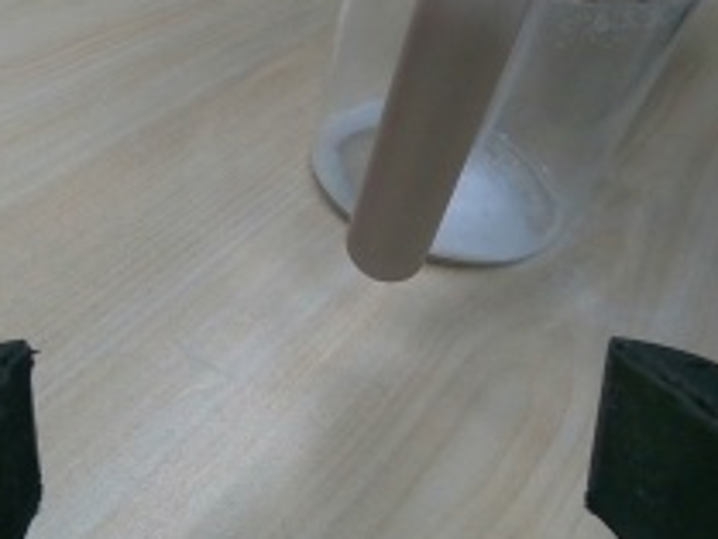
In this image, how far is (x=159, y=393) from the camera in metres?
0.157

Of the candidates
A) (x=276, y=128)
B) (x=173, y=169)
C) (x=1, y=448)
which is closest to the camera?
(x=1, y=448)

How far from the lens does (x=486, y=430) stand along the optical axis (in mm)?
170

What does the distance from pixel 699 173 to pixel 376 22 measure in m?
0.142

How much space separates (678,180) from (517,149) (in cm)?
10.2

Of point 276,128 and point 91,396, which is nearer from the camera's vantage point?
point 91,396

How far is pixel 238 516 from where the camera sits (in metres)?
0.141

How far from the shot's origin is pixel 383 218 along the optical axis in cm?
15.5

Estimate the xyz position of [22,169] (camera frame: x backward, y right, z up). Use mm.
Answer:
(-197, -92, 28)

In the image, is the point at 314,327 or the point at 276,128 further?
the point at 276,128

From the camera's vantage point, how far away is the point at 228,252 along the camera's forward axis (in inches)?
7.55

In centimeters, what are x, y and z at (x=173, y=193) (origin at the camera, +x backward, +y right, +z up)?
(-20.3, -5.1, 2.1)

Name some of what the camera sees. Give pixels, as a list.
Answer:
- pitcher (503, 121)

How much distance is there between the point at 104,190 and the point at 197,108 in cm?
4.9

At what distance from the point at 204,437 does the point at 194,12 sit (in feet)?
0.589

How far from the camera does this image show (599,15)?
6.24 inches

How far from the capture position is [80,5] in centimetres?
26.2

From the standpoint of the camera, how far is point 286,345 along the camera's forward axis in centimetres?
17.5
